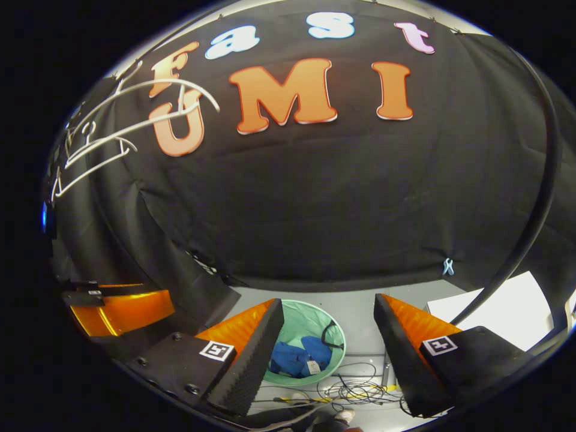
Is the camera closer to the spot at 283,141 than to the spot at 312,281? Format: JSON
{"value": true}
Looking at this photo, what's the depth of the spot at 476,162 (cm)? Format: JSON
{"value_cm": 53.6}
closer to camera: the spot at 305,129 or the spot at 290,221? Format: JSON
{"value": "spot at 305,129"}
